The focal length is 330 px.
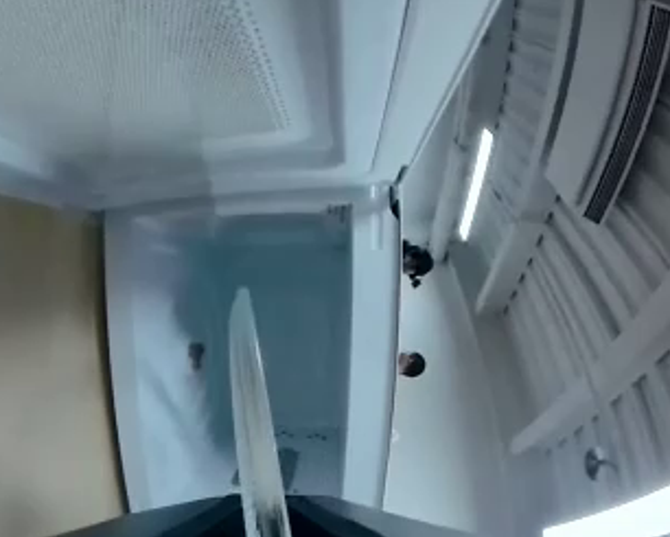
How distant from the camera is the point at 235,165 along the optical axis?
0.639 ft

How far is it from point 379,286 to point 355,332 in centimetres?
3.6

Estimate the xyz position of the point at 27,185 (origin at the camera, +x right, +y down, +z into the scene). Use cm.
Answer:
(-18.5, -6.2, 15.4)

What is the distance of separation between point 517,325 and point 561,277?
86.8 cm

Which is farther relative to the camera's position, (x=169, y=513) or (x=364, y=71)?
(x=364, y=71)

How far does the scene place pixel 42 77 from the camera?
0.093 metres

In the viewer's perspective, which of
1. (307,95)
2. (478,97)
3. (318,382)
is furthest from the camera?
(478,97)

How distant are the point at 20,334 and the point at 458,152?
4.296 m

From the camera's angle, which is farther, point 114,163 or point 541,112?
point 541,112

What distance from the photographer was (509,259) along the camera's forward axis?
337.3 cm

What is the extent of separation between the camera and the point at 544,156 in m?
2.692

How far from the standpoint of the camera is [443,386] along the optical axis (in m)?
3.188

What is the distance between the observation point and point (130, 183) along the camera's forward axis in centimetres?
19.8

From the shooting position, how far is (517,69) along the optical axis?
306.6cm

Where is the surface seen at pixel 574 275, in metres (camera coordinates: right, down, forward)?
(2.040, -0.019, 2.634)

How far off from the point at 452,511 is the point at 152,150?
10.533ft

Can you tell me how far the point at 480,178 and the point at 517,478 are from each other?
2.911m

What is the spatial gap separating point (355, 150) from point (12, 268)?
23.0cm

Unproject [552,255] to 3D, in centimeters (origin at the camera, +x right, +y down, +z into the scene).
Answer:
(203.3, -18.5, 296.4)

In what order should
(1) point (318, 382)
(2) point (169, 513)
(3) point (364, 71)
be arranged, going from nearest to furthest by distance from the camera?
(2) point (169, 513) < (3) point (364, 71) < (1) point (318, 382)

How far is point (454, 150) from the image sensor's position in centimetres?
389.1

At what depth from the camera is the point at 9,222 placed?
16.0 centimetres

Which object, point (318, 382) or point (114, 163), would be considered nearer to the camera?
point (114, 163)
